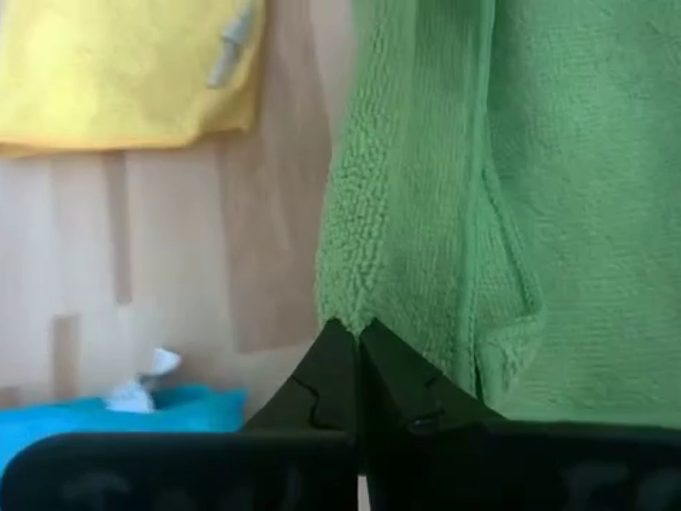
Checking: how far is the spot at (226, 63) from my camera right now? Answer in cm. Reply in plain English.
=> The spot at (226, 63) lies at roughly 17.2 centimetres from the camera.
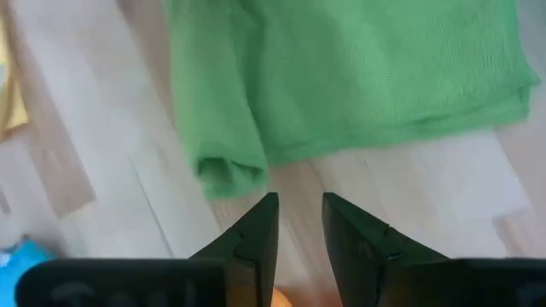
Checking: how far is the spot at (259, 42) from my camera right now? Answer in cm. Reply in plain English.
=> The spot at (259, 42) lies at roughly 17.5 centimetres from the camera.
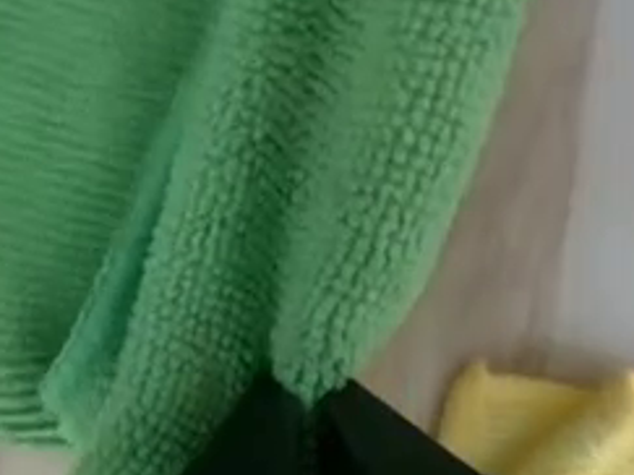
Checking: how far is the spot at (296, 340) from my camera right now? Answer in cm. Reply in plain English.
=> The spot at (296, 340) lies at roughly 10.6 centimetres from the camera.
